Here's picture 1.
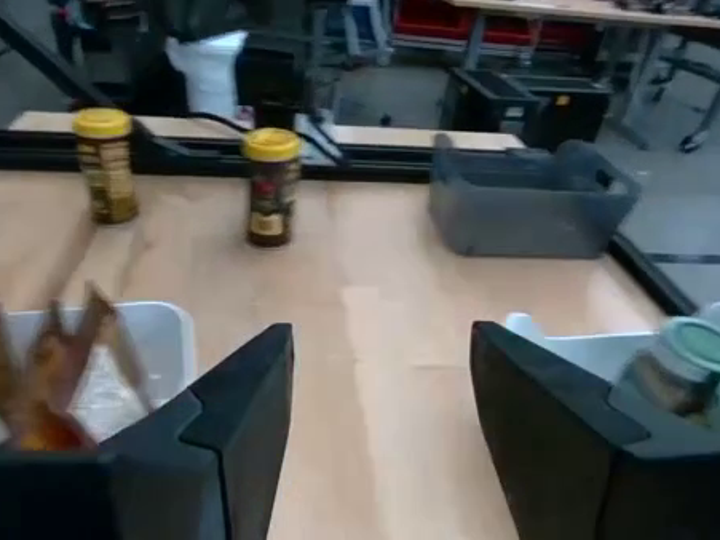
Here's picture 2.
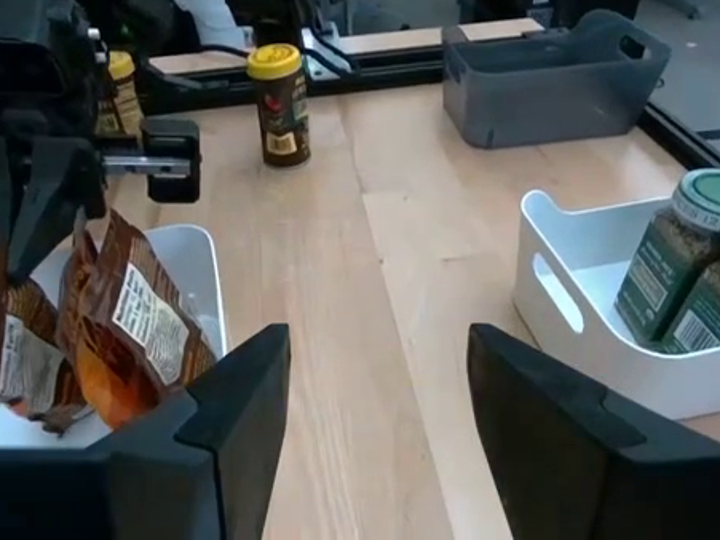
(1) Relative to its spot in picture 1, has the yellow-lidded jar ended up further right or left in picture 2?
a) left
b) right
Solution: b
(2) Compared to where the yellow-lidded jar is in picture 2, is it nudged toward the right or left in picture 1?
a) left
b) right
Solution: a
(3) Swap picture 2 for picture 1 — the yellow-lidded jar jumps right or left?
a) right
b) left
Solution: b
